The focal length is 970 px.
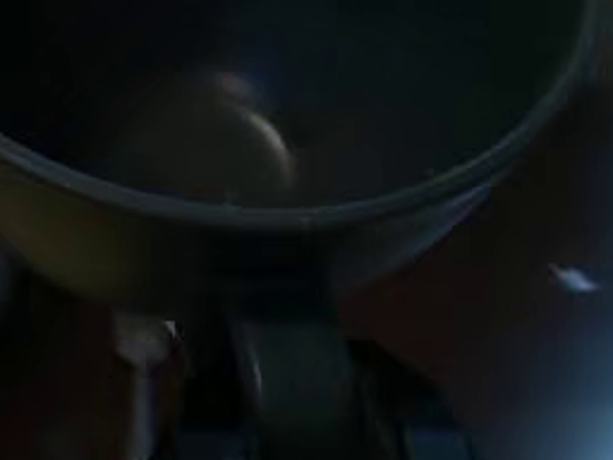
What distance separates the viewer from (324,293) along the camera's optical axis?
0.338ft

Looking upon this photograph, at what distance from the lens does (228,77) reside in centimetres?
17.1

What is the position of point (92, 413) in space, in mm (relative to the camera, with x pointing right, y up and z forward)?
(-77, -66, 340)

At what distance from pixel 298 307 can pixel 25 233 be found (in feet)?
0.100

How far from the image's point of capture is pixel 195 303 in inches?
4.18

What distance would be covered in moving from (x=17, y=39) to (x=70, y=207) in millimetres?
65

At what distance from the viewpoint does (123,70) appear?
0.163 metres

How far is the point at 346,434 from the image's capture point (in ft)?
0.298

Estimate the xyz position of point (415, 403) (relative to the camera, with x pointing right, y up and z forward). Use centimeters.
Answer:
(1.0, -1.6, 9.0)

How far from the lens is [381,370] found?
0.096 metres

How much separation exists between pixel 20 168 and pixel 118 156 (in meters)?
0.074

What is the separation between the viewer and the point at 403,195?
9.7 cm

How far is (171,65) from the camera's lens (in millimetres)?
167

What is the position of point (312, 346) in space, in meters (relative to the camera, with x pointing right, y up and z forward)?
(0.000, -0.011, 0.095)

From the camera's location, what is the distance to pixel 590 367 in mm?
364
